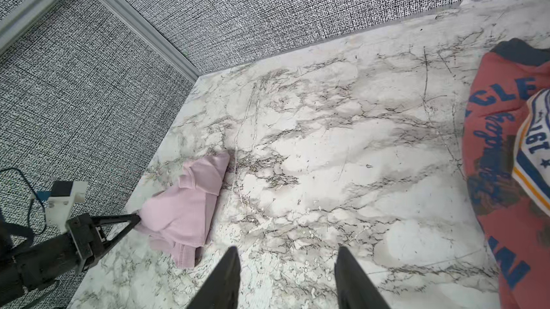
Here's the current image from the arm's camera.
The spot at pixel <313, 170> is 0.000 metres above the table.
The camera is 0.290 metres above the table.
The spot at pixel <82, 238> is 0.137 metres above the table.
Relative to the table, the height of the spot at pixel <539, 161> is 0.061 metres.
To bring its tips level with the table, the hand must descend 0.199 metres.
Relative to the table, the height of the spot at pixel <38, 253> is 0.172 metres.
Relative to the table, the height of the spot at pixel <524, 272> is 0.041 metres.
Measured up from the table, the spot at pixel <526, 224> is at 0.044 metres.
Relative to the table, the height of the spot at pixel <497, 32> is 0.000 metres.
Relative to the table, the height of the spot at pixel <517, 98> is 0.026 metres.
